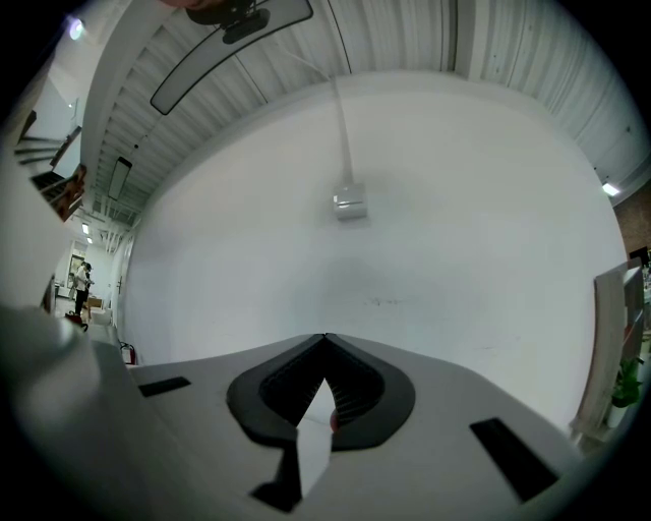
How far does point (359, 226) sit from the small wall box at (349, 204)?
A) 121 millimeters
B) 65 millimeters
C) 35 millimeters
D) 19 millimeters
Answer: B) 65 millimeters
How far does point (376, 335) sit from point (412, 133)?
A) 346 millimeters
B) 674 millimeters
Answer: B) 674 millimeters
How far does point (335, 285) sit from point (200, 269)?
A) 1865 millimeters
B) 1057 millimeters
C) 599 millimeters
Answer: C) 599 millimeters
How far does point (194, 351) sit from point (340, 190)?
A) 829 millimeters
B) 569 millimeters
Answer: A) 829 millimeters
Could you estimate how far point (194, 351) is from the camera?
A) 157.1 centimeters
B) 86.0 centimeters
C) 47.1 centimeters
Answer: C) 47.1 centimeters
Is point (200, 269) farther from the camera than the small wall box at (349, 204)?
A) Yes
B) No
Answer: A) Yes
